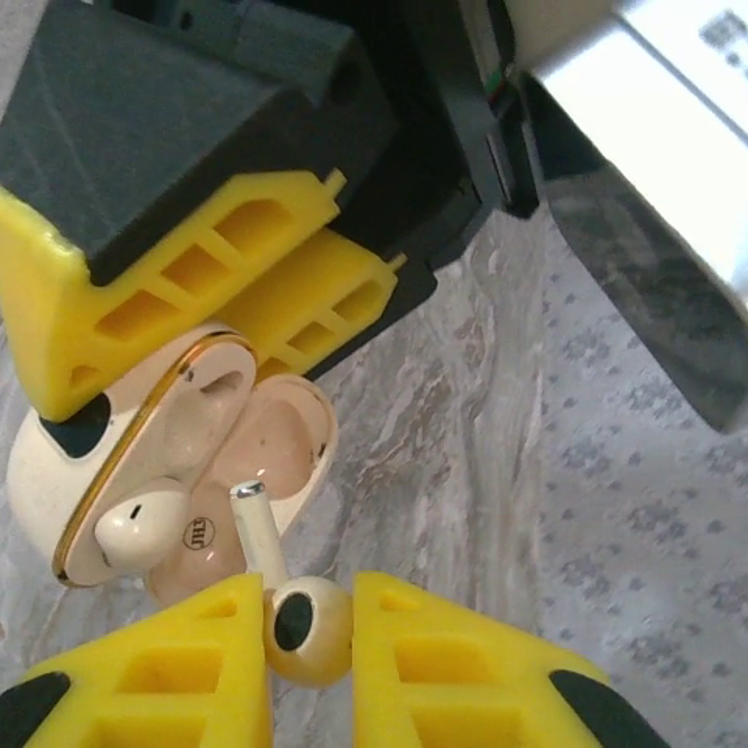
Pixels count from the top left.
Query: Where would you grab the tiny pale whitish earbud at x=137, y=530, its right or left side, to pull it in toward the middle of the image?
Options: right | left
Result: right
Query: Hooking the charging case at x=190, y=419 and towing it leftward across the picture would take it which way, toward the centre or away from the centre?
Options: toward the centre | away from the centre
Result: away from the centre
